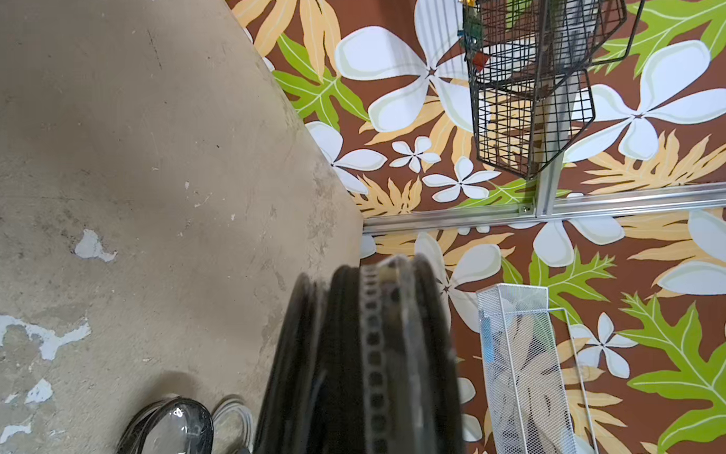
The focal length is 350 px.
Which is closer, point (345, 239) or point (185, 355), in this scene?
point (185, 355)

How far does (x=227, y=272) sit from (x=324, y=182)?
305 millimetres

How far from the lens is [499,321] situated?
612 millimetres

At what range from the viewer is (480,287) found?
762 mm

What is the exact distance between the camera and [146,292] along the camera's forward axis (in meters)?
0.299

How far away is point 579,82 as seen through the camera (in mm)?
452

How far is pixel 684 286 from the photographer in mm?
646

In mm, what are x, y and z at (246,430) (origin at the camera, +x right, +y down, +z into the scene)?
(-136, 223, 396)

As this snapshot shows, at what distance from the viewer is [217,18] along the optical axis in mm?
421

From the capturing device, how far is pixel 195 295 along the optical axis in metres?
0.351

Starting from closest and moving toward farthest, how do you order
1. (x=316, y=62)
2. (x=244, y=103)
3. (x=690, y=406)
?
(x=244, y=103)
(x=316, y=62)
(x=690, y=406)

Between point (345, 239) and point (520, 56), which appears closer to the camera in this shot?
point (520, 56)

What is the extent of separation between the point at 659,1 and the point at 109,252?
0.606 m

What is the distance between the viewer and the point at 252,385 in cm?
42.1

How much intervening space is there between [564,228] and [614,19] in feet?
1.409

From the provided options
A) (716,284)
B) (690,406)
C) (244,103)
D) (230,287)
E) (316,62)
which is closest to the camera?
(230,287)

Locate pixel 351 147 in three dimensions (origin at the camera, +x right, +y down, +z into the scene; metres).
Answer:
(-0.024, -0.138, 0.678)

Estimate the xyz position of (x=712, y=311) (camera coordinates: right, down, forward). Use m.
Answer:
(0.575, 0.132, 0.617)

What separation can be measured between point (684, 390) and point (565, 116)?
17.62 inches

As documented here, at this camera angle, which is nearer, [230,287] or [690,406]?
[230,287]

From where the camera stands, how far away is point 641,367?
608 mm

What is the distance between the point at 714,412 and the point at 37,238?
855 millimetres

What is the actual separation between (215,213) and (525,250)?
0.633 m
